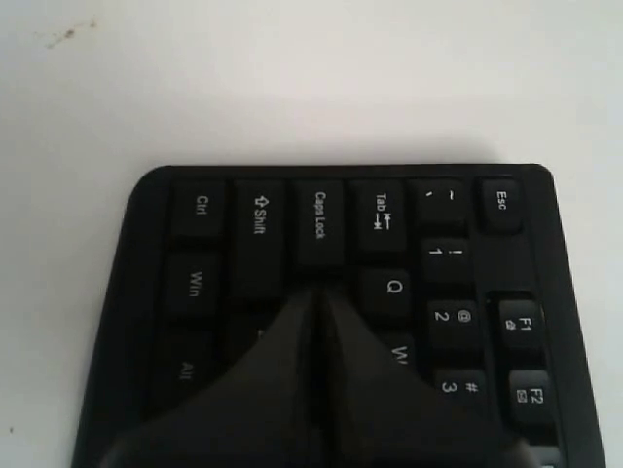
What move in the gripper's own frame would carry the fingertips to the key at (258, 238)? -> Left: 17 millimeters / up: 15 millimeters / forward: 34 millimeters.
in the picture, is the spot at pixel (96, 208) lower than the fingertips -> No.
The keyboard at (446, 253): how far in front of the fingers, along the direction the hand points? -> 30 millimeters.
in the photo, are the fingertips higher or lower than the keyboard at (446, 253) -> Lower.
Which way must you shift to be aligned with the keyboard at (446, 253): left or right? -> Right.
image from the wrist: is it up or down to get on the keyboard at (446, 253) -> Up.
